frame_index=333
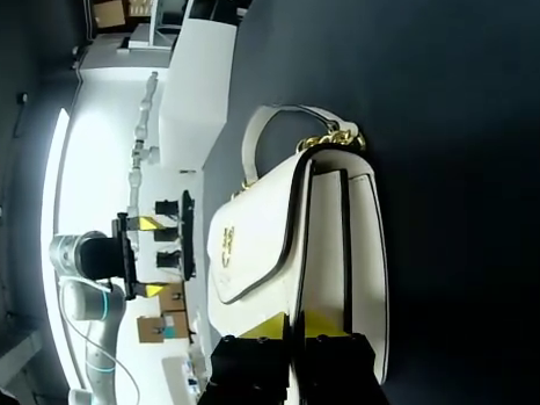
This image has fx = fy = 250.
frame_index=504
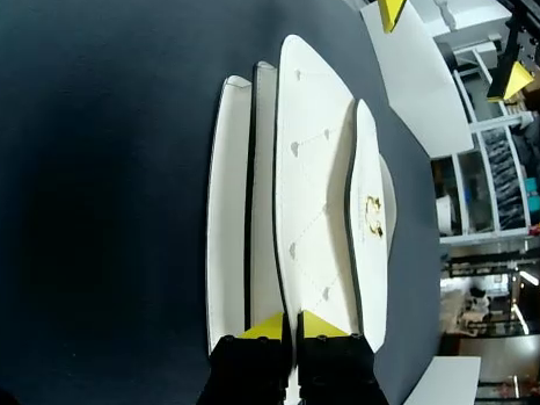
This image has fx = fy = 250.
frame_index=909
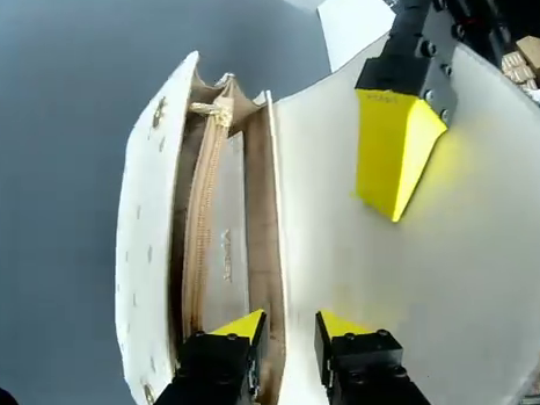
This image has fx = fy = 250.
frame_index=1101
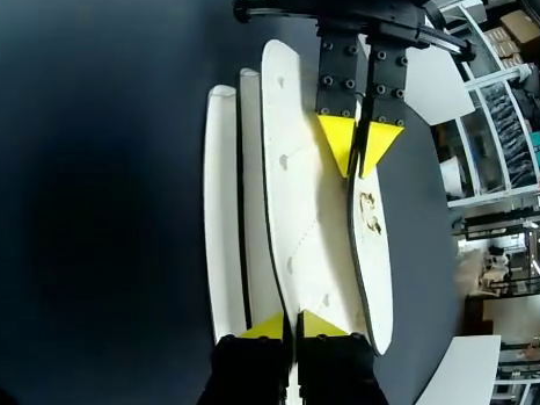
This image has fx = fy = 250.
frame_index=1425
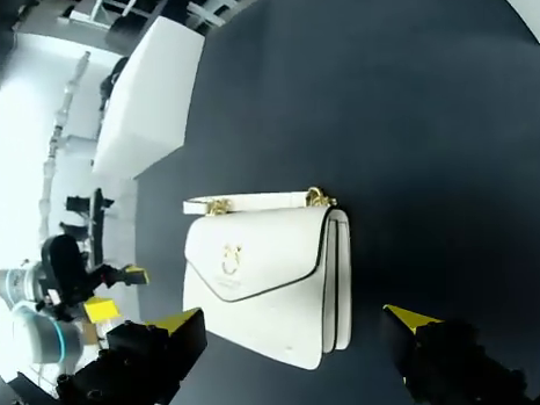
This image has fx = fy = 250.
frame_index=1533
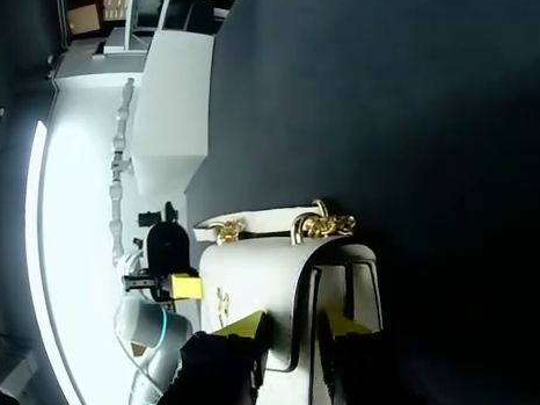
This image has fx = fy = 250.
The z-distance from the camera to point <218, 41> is 0.44 m.
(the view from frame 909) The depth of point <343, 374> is 0.06 m.
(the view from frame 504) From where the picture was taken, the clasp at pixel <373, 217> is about 0.15 m away.
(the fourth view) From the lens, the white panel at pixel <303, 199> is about 0.12 m away.
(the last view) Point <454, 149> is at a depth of 0.08 m.
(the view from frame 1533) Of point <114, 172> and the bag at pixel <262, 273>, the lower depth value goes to the bag at pixel <262, 273>.
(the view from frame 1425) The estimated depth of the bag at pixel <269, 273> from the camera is 0.20 m.
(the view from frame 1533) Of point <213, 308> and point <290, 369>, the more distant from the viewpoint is point <213, 308>.
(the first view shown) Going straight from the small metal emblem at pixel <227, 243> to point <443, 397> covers 0.17 m.
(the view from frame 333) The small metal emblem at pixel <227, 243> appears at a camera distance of 0.17 m.
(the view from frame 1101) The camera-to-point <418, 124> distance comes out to 0.47 m.
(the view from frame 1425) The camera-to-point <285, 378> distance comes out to 0.24 m.
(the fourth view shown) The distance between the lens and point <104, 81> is 0.11 m.
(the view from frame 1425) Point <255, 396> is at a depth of 0.26 m.
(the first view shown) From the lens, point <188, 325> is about 2.33 m away.
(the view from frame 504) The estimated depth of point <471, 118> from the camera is 1.98 m.
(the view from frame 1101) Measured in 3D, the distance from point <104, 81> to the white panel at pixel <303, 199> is 0.14 m.
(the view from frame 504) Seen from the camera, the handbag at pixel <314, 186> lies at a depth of 0.12 m.
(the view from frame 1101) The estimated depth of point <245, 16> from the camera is 0.12 m.
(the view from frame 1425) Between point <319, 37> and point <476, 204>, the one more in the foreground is point <476, 204>.
